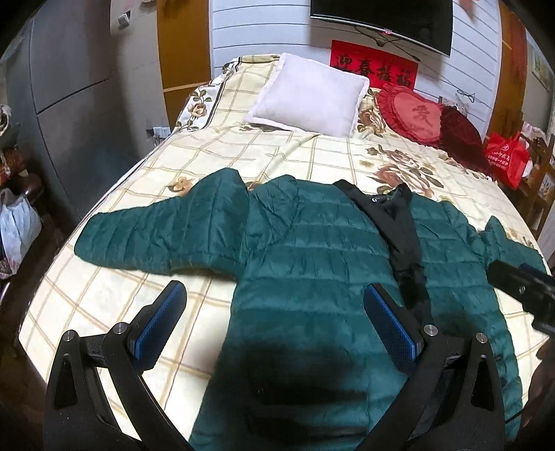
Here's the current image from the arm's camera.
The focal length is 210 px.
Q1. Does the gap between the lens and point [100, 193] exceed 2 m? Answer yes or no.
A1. No.

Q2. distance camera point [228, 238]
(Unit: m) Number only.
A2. 0.253

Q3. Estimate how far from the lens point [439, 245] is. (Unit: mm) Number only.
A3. 299

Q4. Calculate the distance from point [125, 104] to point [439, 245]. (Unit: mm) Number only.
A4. 1814

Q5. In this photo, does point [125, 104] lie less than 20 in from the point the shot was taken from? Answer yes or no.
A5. No.

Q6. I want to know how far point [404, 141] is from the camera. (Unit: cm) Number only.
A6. 82.2

